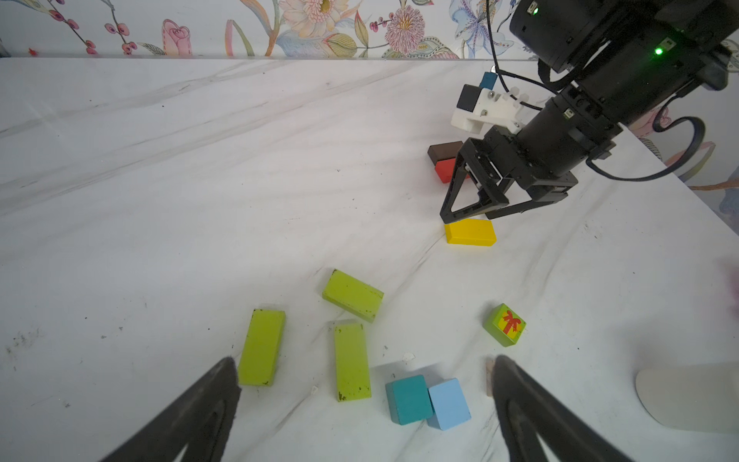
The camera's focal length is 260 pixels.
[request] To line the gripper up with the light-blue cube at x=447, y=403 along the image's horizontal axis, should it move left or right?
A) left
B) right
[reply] B
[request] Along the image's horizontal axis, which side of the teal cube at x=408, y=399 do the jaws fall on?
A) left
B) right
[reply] A
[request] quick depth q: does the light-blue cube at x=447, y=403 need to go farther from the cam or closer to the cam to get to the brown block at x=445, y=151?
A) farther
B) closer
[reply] A
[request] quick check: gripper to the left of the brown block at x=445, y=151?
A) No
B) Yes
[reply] B
